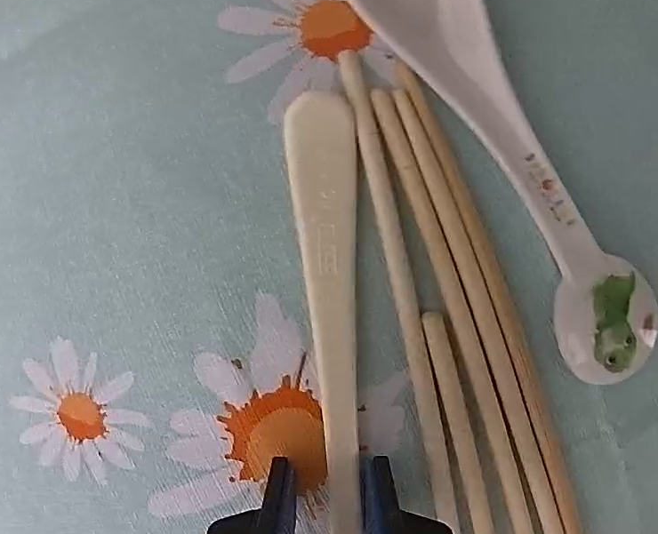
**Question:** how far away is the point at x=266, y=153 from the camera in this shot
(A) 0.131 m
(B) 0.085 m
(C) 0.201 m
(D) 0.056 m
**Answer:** A

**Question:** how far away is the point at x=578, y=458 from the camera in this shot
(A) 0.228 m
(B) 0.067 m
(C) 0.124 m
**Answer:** C

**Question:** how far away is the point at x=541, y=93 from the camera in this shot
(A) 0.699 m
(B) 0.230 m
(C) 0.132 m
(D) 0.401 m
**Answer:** C

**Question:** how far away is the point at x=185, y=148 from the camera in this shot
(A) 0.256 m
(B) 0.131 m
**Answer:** B

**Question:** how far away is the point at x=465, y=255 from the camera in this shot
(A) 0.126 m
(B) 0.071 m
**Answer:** A

